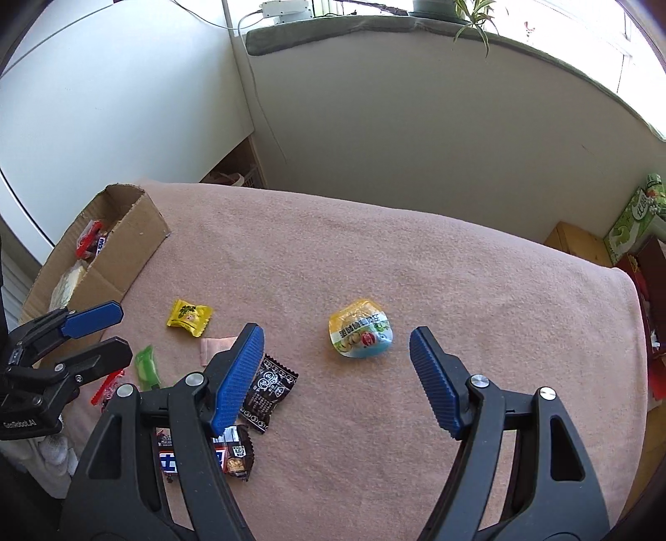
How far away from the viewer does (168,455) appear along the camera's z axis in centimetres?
10.7

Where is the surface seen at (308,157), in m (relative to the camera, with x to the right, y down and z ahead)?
(-0.075, -0.303, 0.687)

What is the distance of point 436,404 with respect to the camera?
0.250 feet

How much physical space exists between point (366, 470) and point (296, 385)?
7.5cm

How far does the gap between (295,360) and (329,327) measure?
3.4 cm

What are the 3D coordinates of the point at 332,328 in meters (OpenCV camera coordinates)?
(-0.001, 0.042, 0.166)

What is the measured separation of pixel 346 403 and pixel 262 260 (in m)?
0.139

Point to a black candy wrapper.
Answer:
(265, 388)

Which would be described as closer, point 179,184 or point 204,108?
point 179,184

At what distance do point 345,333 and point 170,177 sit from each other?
54.1cm

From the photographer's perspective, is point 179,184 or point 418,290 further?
point 179,184

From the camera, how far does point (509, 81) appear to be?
13.14 inches

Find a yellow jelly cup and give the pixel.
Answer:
[360, 334]

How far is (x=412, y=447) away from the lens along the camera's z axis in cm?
12.4

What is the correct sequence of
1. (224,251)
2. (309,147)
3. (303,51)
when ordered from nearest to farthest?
(224,251) → (303,51) → (309,147)

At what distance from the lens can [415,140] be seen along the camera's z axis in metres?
0.540

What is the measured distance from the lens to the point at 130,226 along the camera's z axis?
7.89 inches

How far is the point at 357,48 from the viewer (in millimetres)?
405

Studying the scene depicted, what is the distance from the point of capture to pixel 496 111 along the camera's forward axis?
0.403 meters
